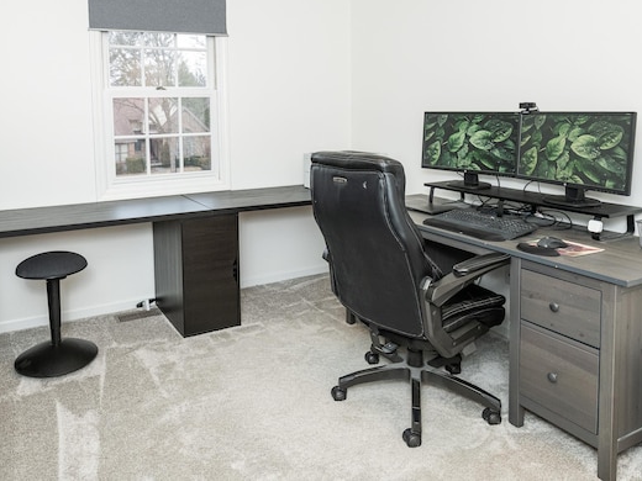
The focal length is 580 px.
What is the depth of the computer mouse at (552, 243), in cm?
226.0
